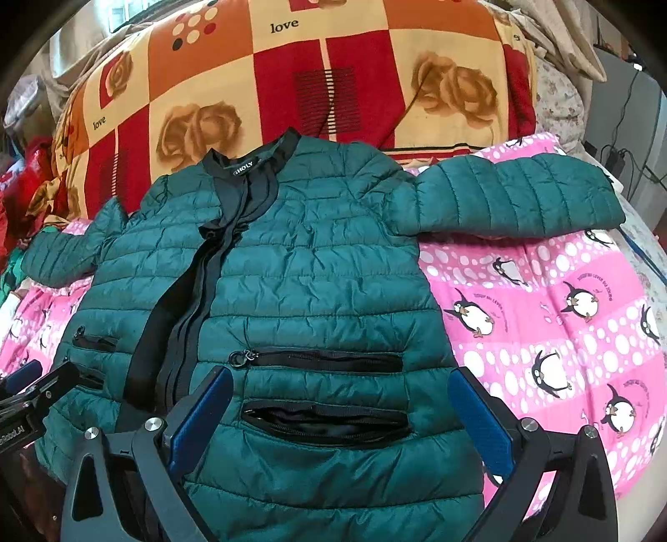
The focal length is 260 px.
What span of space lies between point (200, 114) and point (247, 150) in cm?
13.2

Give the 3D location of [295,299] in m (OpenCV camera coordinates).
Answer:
(-0.030, 0.007, 0.213)

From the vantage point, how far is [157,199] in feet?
1.253

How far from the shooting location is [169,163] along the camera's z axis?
398mm

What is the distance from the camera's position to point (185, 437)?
2.48 inches

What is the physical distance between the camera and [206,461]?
12.7 cm

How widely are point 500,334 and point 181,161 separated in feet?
1.897

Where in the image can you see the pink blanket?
(563,317)

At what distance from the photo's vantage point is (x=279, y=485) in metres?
0.119

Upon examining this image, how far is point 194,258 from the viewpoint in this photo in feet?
0.814

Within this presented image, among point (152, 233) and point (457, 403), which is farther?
point (152, 233)

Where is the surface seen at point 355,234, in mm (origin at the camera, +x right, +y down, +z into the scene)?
(25, -62, 276)

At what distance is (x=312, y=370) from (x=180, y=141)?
19.40 inches

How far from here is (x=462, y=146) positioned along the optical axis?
1.226ft

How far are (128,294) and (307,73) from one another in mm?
437

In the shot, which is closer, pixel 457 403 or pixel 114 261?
pixel 457 403

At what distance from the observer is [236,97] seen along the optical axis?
344 mm

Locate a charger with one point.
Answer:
[617, 159]

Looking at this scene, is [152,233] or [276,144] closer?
[152,233]
